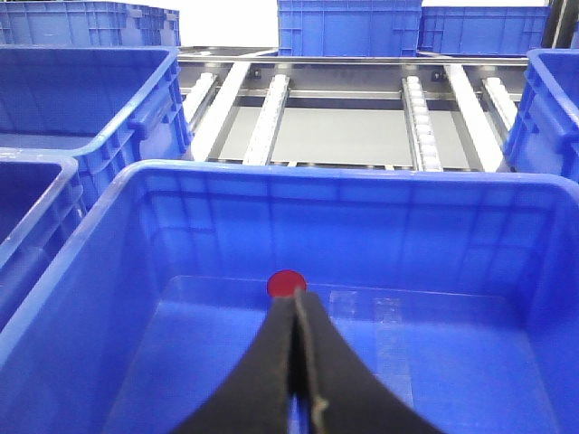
[request] Should you shift left or right to be lined up with the blue box @ column 42, row 210?
[reply] left
[request] How far ahead of your fingertips is the blue crate @ column 445, row 273, counting only the way the gripper faces? Give it in cm.
[reply] 33.4
[request] would 46 centimetres of forward travel leave the gripper short of the blue box @ column 42, row 210
Return a boolean.
[reply] false
[request] The blue crate @ column 445, row 273 is on the left or the right of the end effector?
[reply] right
